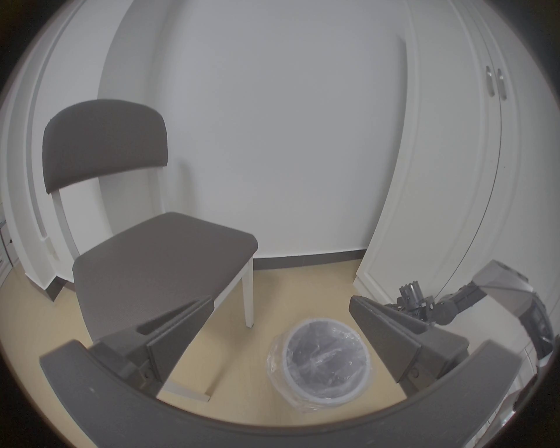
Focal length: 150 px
Estimate the real-world distance between the surface at [299, 269] and the surface at [258, 314]. Use cm. Answer: 40.0 centimeters
Give me the depth of the surface at [299, 269]. Use cm. Answer: 92.3 centimeters
How far back from the lens is the surface at [258, 314] in cm? Answer: 61.4 centimeters
Which one is less deep in the scene, the surface at [290, 309] or the surface at [206, 140]? Answer: the surface at [206, 140]
In terms of depth, which comes first from the camera: the surface at [269, 113] or the surface at [332, 288]? Answer: the surface at [269, 113]
What distance is the surface at [238, 118] from the camera at in cm? Answer: 51.1 centimeters
